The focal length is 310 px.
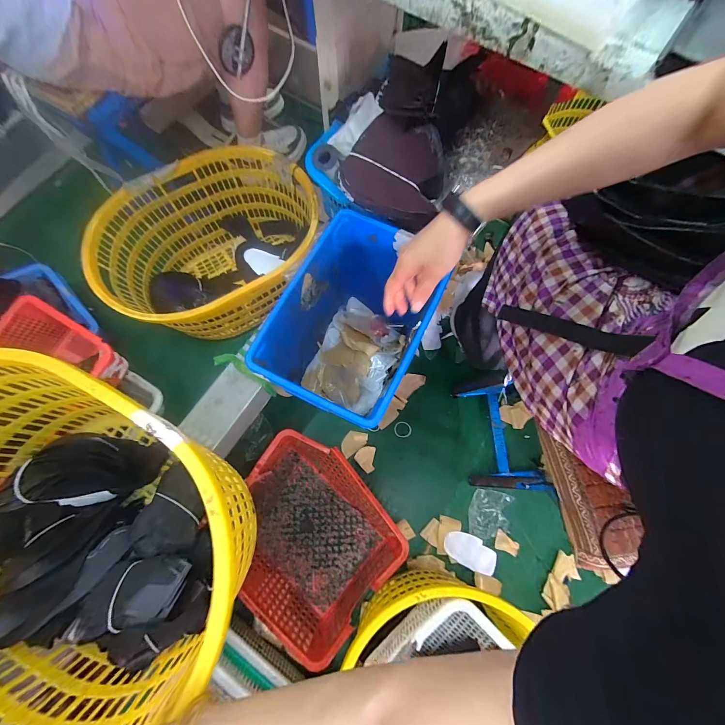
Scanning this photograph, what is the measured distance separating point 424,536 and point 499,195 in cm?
87.9

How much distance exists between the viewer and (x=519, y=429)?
0.950 m

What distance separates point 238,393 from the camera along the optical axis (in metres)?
0.753

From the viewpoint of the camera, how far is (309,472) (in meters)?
0.919

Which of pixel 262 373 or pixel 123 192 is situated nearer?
pixel 262 373

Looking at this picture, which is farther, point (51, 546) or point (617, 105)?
point (51, 546)

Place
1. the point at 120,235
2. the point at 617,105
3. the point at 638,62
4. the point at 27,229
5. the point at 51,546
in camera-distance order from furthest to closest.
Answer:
the point at 27,229 → the point at 120,235 → the point at 51,546 → the point at 638,62 → the point at 617,105

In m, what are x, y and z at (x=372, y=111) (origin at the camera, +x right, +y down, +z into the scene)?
(0.022, -0.553, 0.678)

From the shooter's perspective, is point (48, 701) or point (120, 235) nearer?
point (48, 701)

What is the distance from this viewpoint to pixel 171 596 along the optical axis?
0.495 m

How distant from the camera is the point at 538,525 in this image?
885 millimetres

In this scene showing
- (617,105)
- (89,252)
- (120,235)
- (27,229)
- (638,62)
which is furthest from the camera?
(27,229)

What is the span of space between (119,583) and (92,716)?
0.517ft

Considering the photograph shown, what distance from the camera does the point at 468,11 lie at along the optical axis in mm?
401

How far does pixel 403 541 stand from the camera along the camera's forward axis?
78.2 cm

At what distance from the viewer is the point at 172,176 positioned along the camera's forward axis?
0.894 meters

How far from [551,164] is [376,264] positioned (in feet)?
1.649

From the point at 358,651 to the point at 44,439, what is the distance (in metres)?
0.777

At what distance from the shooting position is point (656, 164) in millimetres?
273

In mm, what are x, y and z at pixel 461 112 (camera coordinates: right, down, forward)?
(191, -483, 593)

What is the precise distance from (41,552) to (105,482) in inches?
6.01

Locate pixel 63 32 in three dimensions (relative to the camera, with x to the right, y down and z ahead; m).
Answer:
(-0.553, -0.611, 0.568)

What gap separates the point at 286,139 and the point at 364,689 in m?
1.394
